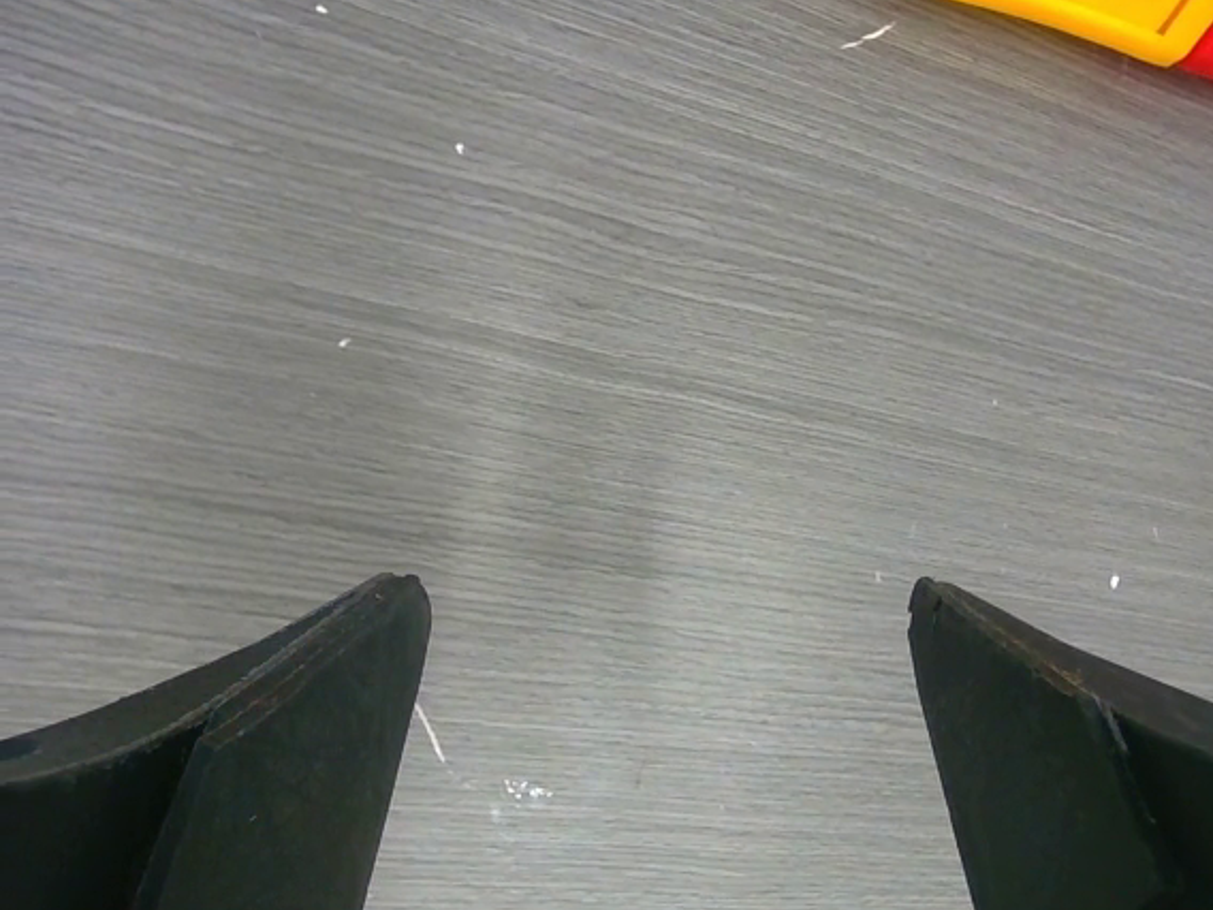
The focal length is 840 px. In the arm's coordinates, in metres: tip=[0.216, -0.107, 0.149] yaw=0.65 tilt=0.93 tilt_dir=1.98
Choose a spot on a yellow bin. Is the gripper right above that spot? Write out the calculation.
Yellow bin: at (1150, 22)
Where the gripper would land: (543, 564)
Error right in the image ≈ 0.215 m
Error up in the image ≈ 0.198 m
Image right, in the arm's axes = (cos(yaw), sin(yaw)) = (cos(0.65), sin(0.65)) = (0.796, 0.605)
Image up, in the arm's axes = (-sin(yaw), cos(yaw)) = (-0.605, 0.796)
Move = error right * image right + error up * image up = 0.215 * (0.796, 0.605) + 0.198 * (-0.605, 0.796) = (0.051, 0.288) m
Target = tip + move = (0.216, -0.107) + (0.051, 0.288) = (0.267, 0.181) m
Length of the move = sqrt(0.051^2 + 0.288^2) = 0.292 m
Lined up (within 0.02 m)? 0.292 >= 0.02, so no
